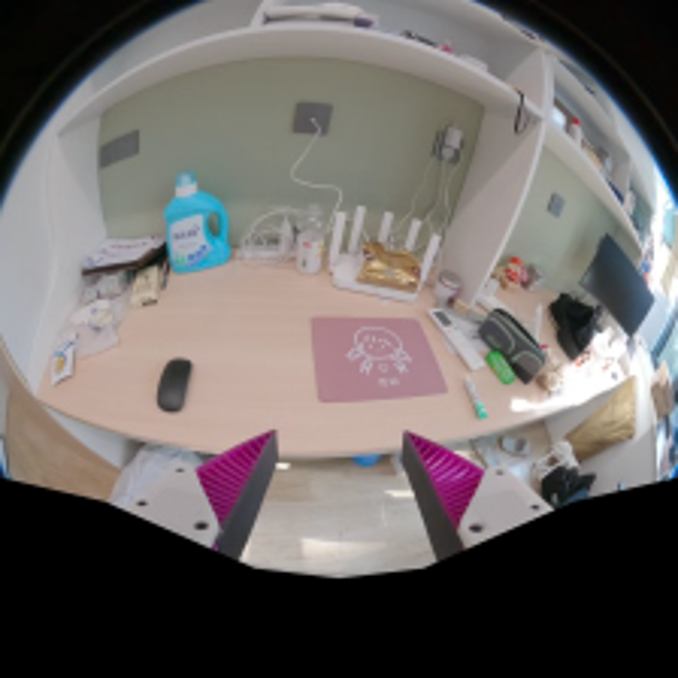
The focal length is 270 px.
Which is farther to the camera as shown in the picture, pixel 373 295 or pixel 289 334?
pixel 373 295

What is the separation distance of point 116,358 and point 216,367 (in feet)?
0.83

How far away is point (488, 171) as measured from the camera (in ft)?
1.67

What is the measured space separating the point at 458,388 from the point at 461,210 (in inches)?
20.81

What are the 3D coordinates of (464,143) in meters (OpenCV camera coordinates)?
(0.355, -0.552, 0.529)

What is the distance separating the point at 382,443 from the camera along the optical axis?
409 millimetres

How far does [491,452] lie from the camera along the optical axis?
3.845ft

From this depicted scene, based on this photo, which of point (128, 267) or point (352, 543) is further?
point (352, 543)

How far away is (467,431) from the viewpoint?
0.44 meters

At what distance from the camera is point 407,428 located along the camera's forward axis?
1.418ft

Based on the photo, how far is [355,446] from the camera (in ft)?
1.31

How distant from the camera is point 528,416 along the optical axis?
1.569ft

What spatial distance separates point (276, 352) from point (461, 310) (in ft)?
1.58

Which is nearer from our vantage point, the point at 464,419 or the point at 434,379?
the point at 464,419

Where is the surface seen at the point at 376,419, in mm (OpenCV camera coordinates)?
(64, 139, 438)

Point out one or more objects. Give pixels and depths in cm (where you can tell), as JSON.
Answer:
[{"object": "black mouse", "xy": [174, 382], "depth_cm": 38.7}, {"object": "light wooden desk", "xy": [273, 394], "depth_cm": 43.8}, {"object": "blue detergent bottle", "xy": [198, 228], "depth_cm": 55.6}, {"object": "monitor", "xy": [618, 289]}, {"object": "white router", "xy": [346, 276], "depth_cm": 65.5}, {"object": "pink mouse mat", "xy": [370, 358], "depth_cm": 52.5}]

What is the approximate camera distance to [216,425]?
14.94 inches

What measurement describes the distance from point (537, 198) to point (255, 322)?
103.7cm
